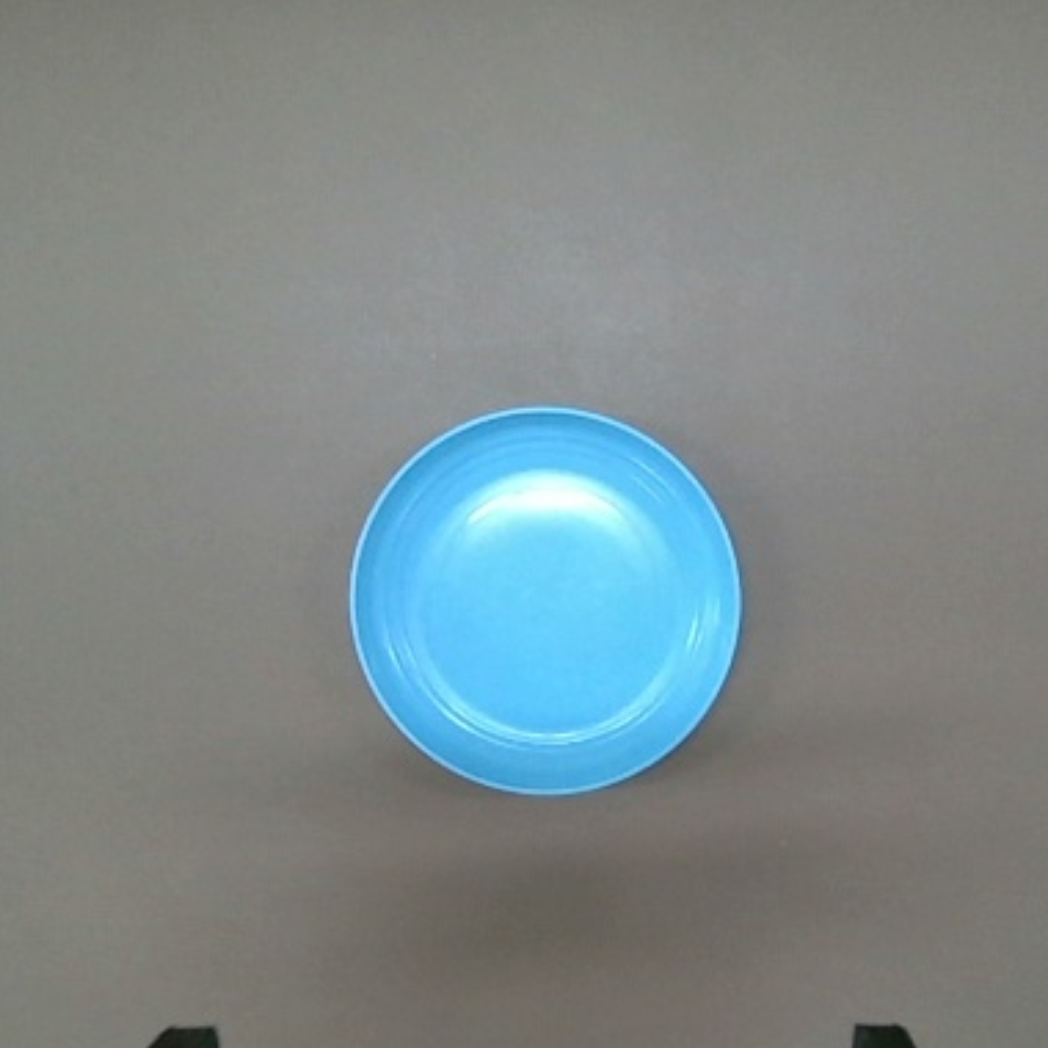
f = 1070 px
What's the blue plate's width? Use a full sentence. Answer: The blue plate measures 19.6 cm across.
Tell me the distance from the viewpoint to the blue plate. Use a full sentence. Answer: Relative to the camera, the blue plate sits at a depth of 55.6 cm.
